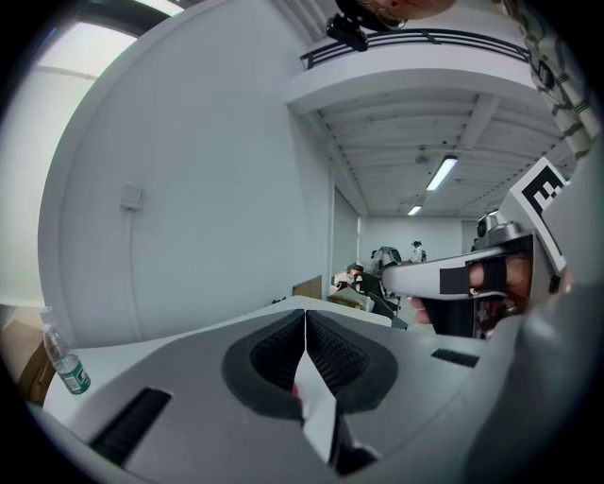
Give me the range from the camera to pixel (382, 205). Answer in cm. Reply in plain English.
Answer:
The distance between the camera and pixel (382, 205) comes out to 459 cm.
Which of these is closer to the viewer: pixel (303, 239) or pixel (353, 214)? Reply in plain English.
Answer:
Between pixel (303, 239) and pixel (353, 214), the lens is nearest to pixel (303, 239).
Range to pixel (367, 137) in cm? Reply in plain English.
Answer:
Judging by eye, pixel (367, 137) is 161 cm from the camera.
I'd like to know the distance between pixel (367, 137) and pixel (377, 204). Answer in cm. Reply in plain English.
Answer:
distance from pixel (367, 137) to pixel (377, 204) is roughly 338 cm
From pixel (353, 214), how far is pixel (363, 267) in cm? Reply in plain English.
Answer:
A straight line from pixel (353, 214) to pixel (363, 267) would be 230 cm long.
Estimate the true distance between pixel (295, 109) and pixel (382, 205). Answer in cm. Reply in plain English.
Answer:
The distance from pixel (295, 109) to pixel (382, 205) is 454 cm.
